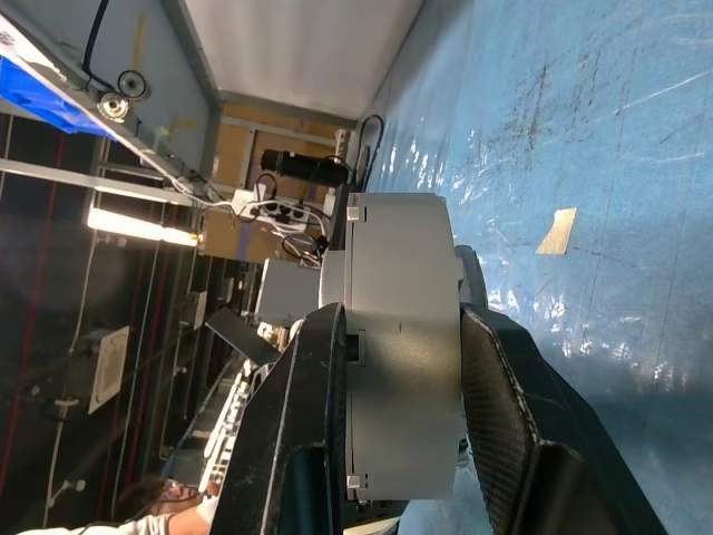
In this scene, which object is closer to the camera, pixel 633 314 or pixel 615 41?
pixel 633 314

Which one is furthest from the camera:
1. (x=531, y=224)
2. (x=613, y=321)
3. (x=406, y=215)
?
(x=531, y=224)

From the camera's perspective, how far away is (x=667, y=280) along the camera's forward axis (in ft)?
0.503

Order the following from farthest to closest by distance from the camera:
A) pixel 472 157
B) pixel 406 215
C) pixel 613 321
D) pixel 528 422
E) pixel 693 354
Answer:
pixel 472 157, pixel 613 321, pixel 693 354, pixel 406 215, pixel 528 422

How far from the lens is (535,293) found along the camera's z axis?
0.231 metres

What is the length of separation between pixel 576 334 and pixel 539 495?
0.150 metres

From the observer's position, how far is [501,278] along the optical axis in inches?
10.61

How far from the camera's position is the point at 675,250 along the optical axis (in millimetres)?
153

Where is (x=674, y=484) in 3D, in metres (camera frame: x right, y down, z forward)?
(0.101, 0.066, 0.137)

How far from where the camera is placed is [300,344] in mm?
78

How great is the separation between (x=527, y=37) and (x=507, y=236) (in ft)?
0.461

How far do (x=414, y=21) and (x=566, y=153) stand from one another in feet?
1.956

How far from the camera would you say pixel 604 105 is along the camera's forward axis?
205 mm

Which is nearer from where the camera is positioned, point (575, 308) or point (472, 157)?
point (575, 308)

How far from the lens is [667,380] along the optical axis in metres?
0.147

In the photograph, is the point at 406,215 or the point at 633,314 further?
the point at 633,314

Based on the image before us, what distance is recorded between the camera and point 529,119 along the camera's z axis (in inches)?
10.70

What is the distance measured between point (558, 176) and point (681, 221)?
0.085 meters

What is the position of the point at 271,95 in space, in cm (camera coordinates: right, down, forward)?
(-18.8, -41.4, 103.6)

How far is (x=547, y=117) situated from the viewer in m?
0.252

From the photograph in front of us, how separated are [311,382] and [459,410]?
3.9 centimetres

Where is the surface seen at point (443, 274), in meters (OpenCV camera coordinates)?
(0.021, 0.001, 0.098)

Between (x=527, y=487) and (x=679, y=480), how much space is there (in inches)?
4.38
